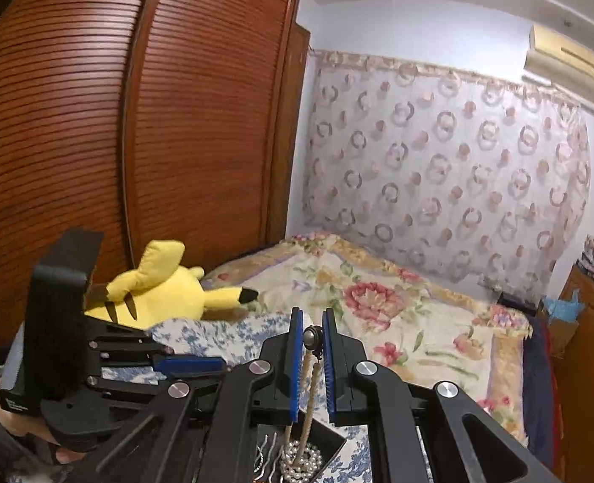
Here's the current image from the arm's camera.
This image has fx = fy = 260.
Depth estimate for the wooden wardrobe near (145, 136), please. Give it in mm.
692 mm.
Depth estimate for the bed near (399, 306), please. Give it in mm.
1008 mm.
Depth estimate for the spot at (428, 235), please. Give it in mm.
1779 mm.
